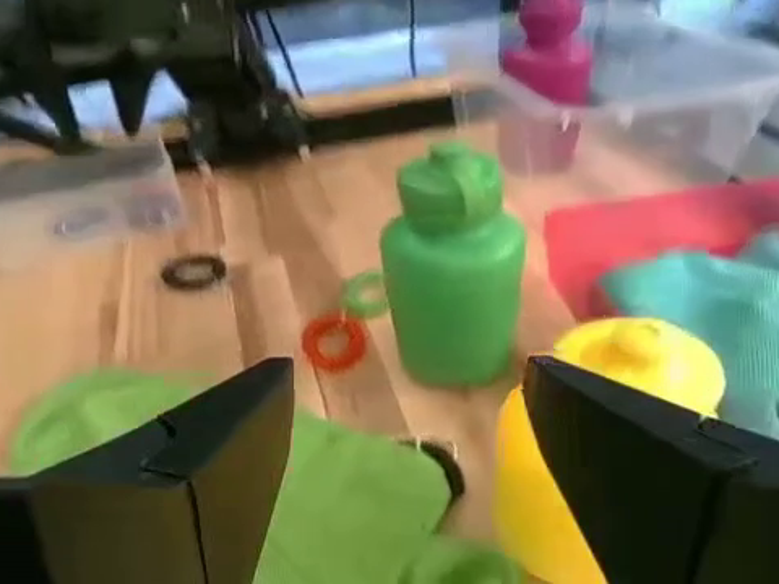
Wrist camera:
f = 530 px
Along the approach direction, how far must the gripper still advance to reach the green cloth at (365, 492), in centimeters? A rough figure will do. 14 cm
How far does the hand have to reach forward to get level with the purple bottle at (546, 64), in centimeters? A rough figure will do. 38 cm
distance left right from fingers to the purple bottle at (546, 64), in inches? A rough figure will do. right by 6 in
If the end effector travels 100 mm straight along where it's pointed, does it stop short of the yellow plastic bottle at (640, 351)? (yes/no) no
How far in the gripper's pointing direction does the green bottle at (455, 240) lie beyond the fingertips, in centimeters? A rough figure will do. 16 cm
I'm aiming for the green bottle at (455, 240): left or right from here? right
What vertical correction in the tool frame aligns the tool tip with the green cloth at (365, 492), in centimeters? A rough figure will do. down by 15 cm
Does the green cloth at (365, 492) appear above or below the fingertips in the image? below
